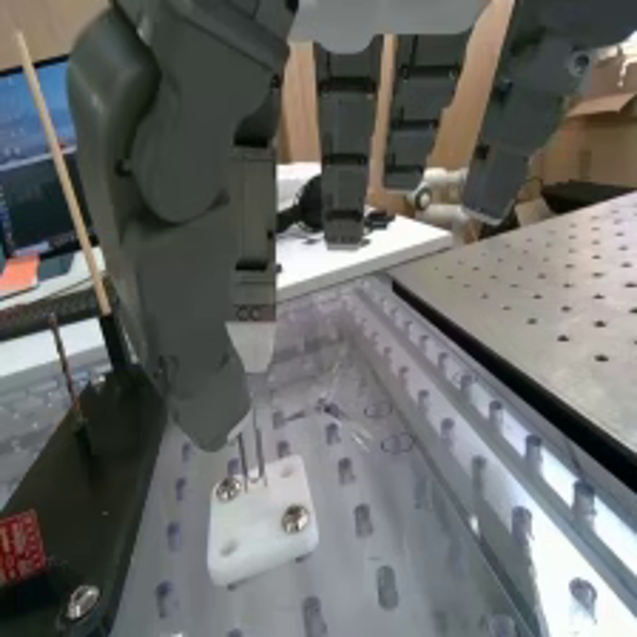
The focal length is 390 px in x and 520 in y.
### Compute the depth of the white block at x=243, y=547 in camera coordinates. Answer in a sentence.
The estimated depth of the white block at x=243, y=547 from the camera is 0.139 metres.

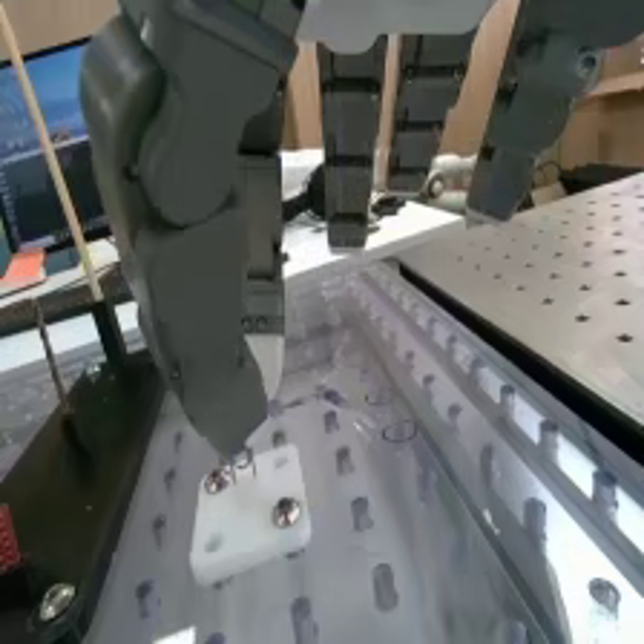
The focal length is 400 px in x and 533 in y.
### Compute the depth of the white block at x=251, y=544 in camera coordinates. Answer in a sentence.
The estimated depth of the white block at x=251, y=544 from the camera is 0.127 metres.

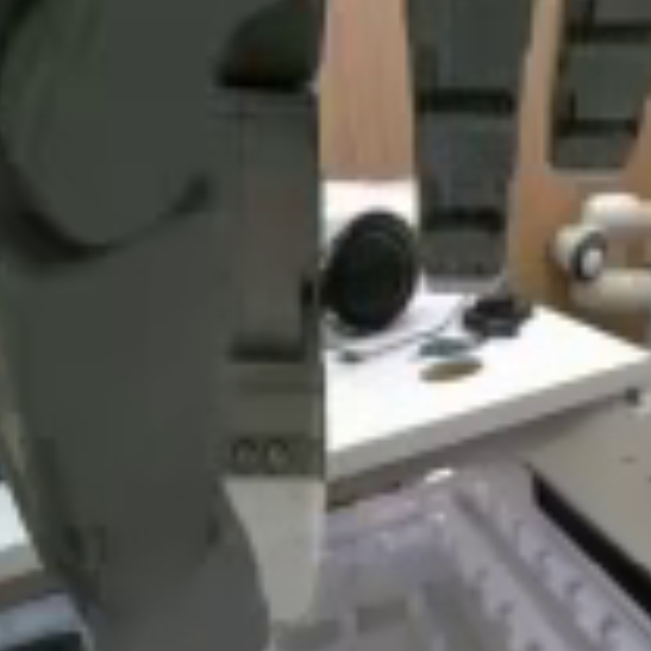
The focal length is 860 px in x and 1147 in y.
### Compute the depth of pixel x=391, y=203 in camera coordinates. Answer in a sentence.
The estimated depth of pixel x=391, y=203 from the camera is 1.112 metres.

